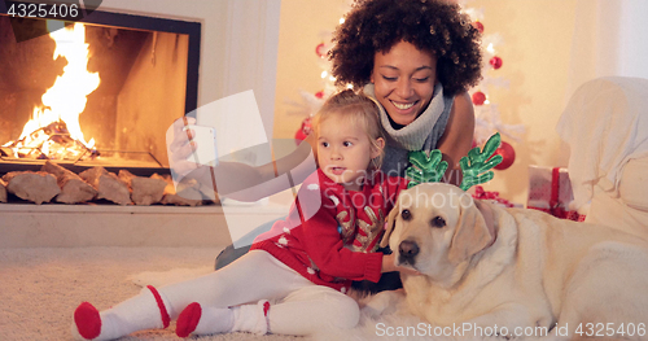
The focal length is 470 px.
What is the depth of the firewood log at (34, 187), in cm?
204.5
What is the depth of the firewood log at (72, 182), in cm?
212.3
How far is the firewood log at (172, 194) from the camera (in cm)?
227.9
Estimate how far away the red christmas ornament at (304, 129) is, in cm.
373.6
